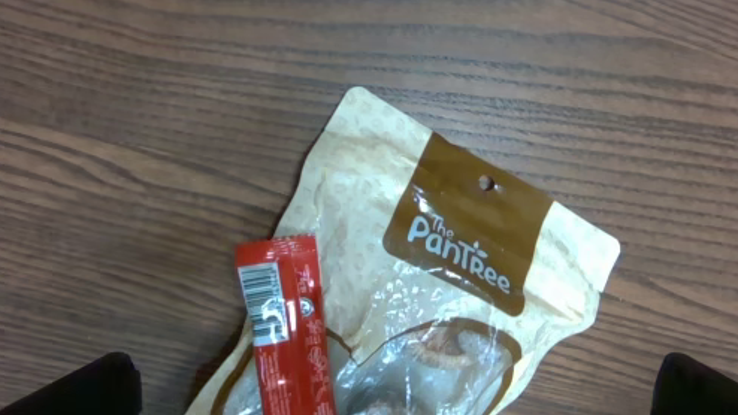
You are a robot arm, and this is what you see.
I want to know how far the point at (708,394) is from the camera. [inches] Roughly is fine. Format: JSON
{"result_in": 3}
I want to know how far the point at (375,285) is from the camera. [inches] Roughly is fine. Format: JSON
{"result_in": 8}
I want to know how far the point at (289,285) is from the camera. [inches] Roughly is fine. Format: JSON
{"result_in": 8}
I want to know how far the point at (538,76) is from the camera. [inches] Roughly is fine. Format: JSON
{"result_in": 9}
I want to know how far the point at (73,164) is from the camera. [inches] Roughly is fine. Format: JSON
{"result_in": 8}
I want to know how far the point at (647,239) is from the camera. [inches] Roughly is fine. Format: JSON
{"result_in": 9}
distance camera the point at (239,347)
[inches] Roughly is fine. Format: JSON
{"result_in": 8}
